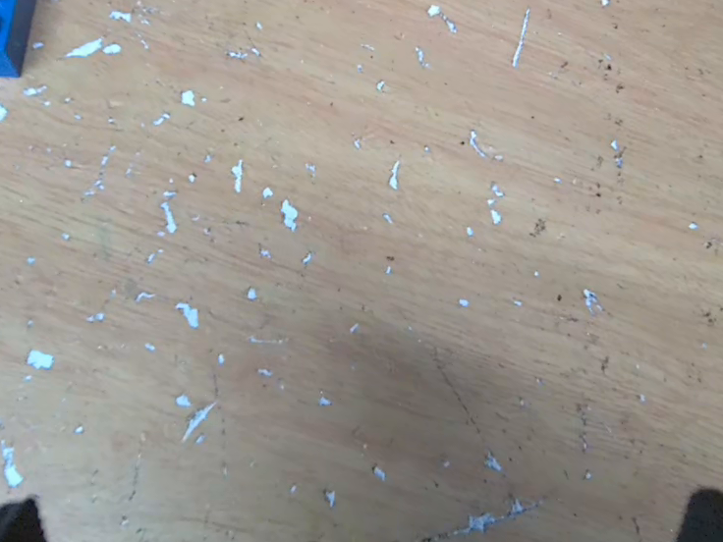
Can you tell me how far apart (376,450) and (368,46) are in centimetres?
15.2

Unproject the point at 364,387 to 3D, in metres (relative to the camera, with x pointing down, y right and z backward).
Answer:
(0.036, 0.001, -0.243)

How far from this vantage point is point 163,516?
22.2 centimetres

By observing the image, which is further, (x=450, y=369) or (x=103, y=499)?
(x=450, y=369)

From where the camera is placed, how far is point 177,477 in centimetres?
22.6

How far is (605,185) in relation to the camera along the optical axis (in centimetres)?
28.0

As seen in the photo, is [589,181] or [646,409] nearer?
[646,409]

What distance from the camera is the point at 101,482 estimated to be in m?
0.221

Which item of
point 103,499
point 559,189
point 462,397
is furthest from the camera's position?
point 559,189

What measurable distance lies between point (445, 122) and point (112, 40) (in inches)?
5.58

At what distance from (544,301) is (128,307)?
15.5 cm

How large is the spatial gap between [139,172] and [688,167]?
0.231m

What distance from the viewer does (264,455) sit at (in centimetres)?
23.2

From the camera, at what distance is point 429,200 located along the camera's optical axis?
0.264m

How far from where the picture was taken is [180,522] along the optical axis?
0.731 feet

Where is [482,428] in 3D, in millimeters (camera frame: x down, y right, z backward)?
(50, 43, -247)

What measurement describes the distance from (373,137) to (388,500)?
0.411 ft

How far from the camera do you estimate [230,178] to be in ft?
0.829

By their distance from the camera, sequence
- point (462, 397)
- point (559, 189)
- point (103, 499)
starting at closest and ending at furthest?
point (103, 499), point (462, 397), point (559, 189)

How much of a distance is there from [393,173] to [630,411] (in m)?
0.120

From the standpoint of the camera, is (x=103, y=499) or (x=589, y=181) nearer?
(x=103, y=499)

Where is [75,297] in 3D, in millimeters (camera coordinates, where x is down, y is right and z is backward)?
(7, -100, -232)

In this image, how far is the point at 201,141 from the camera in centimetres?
25.4
